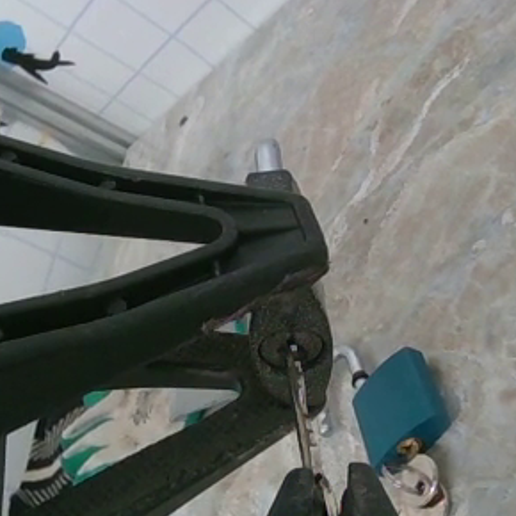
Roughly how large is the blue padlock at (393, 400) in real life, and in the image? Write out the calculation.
Physical span ≈ 3.6 cm
Opposite edges: (378, 366), (415, 451)
Apparent span = √((415 − 378)² + (451 − 366)²) = 93 px
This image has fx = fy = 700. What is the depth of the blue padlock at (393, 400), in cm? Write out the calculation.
Depth = focal length × physical span ÷ apparent span = 700 × 3.6 ÷ 93 = 27.1 cm
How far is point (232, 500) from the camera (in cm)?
34.5
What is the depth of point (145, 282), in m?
0.092
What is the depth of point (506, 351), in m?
0.247
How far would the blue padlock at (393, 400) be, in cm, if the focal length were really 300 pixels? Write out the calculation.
Depth = focal length × physical span ÷ apparent span = 300 × 3.6 ÷ 93 = 11.6 cm
